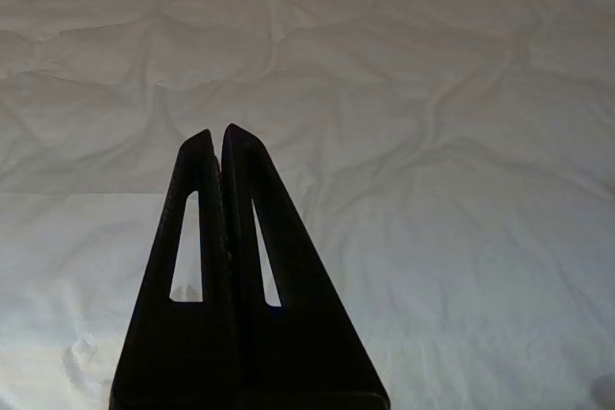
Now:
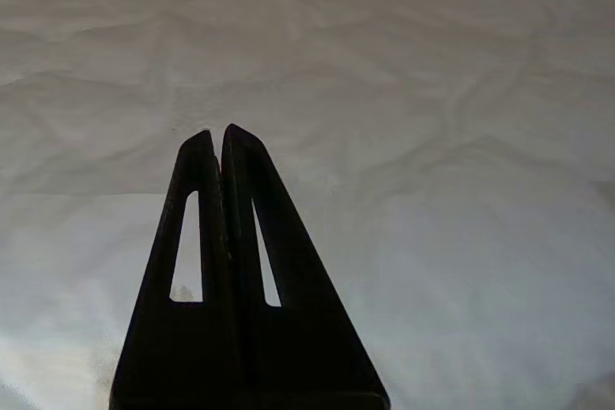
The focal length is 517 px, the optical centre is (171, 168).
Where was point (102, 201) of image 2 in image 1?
[77, 200]
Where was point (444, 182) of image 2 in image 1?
[421, 182]
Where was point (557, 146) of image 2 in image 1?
[536, 147]
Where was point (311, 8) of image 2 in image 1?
[297, 8]
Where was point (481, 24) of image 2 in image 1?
[467, 25]
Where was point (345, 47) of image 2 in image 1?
[329, 47]
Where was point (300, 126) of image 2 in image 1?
[279, 126]
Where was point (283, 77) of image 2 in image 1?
[265, 77]
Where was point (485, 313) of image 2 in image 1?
[457, 314]
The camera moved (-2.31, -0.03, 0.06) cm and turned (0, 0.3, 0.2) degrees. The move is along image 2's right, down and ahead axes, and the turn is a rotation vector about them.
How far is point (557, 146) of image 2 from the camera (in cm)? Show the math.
In image 1: (536, 147)
Lens distortion: too large to triangulate
Depth ≈ 48.0 cm
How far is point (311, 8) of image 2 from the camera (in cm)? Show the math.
In image 1: (297, 8)
Lens distortion: small
Corrected for the turn = (297, 8) rotated by (0, -0.3, -0.2) degrees = (294, 8)
Shift in x = 294 - 311 = -17 px
Pixels from centre = 294 - 171 = 123 px
Depth = (focal length × move right - pixels from centre × move ahead) / shift = (517 × (-2.31) - 123 × 0.06) / (-17) = (-1194.27 - 7.38) / (-17) = -1201.65 / (-17) = 70.7 cm
